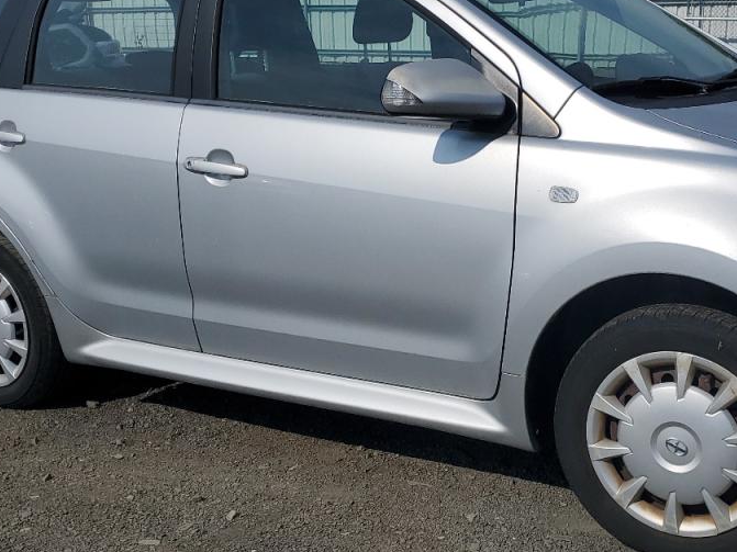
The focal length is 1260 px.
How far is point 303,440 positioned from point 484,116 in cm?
171

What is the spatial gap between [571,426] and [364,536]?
0.78 meters

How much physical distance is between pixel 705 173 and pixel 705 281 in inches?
11.8

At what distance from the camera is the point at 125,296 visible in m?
4.71

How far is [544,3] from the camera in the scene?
4314 mm

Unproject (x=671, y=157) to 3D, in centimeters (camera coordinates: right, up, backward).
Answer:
(85, 34, -349)

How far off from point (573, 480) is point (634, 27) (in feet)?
5.71

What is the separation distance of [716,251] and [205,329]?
76.0 inches

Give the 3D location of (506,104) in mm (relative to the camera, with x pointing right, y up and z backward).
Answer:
(411, 509, -3717)

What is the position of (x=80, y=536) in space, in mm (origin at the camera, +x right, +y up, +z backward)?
(-912, -831, -4128)

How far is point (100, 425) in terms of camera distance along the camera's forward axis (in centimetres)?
515

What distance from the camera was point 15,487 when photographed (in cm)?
456

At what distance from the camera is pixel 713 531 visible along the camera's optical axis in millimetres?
3515

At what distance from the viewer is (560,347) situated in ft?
12.6

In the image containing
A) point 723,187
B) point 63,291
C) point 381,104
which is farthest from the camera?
point 63,291

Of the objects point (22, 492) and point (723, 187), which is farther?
point (22, 492)

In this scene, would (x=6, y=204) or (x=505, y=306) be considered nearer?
(x=505, y=306)

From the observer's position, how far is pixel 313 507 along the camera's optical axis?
424cm

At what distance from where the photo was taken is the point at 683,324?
3.43 m

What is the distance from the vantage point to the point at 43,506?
4.39m

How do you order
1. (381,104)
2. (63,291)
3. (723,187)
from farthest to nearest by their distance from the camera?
(63,291) > (381,104) > (723,187)

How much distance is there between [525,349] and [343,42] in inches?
49.6
